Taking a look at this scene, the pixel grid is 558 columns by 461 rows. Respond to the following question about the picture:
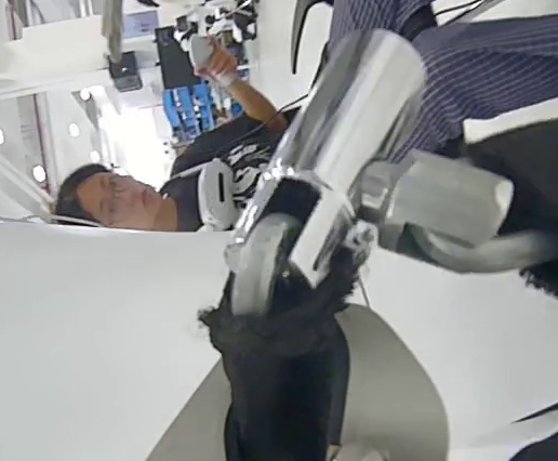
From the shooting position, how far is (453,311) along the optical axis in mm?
348

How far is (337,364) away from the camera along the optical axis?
0.096 metres

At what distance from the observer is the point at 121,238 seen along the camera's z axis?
351mm

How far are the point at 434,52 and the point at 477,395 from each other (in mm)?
682

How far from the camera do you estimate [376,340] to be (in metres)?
0.101

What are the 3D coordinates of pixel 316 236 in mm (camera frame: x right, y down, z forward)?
(5, 1, 84)

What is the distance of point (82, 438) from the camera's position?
282mm

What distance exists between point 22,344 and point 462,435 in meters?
0.285

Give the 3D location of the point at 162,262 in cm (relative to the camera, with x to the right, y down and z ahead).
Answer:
(-7.8, 2.1, 33.9)

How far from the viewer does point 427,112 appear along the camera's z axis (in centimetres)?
90.8

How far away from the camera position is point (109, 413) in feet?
0.954

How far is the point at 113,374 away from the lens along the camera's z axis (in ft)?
0.978

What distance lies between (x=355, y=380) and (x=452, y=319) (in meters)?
0.272

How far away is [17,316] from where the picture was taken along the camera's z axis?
29.3 cm

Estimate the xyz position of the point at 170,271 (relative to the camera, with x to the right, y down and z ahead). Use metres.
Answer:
(-0.072, 0.027, 0.335)
